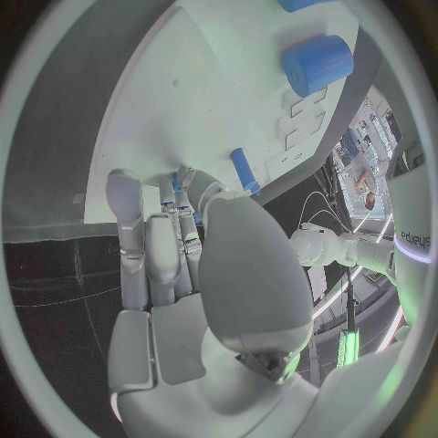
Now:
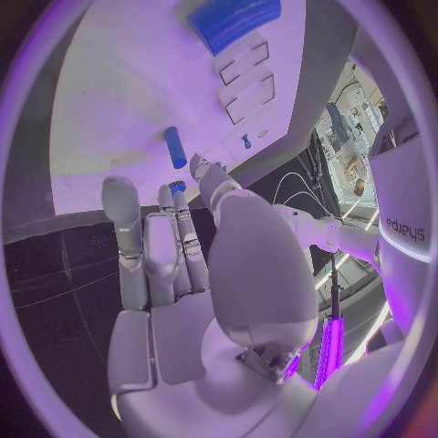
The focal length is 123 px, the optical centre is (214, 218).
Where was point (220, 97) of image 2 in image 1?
[280, 125]
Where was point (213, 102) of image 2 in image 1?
[273, 128]
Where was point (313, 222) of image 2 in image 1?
[336, 238]
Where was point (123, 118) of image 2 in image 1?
[197, 126]
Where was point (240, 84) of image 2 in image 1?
[300, 117]
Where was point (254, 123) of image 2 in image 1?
[294, 148]
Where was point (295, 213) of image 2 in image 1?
[321, 230]
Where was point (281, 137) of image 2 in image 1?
[308, 158]
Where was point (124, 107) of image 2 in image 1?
[203, 114]
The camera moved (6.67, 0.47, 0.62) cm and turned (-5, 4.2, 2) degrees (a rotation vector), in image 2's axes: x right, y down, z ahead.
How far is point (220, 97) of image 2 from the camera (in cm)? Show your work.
Match in image 1: (280, 125)
Lens distortion: too large to triangulate
Depth ≈ 11.8 cm
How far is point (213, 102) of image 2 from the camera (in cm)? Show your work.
Match in image 1: (273, 128)
Lens distortion: too large to triangulate
Depth ≈ 12.9 cm
